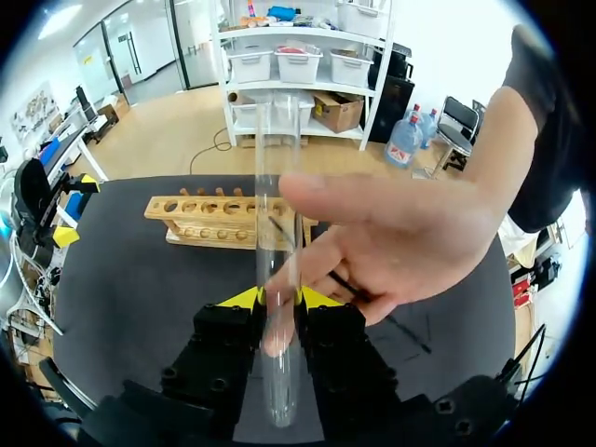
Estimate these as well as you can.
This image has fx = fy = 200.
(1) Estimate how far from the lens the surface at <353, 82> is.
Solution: 1.106 m
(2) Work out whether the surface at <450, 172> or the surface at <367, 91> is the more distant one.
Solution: The surface at <450, 172>
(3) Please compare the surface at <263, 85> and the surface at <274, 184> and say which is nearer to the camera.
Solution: The surface at <274, 184>
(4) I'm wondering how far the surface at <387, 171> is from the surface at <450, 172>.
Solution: 0.912 m
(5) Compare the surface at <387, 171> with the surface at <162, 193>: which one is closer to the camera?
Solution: The surface at <162, 193>
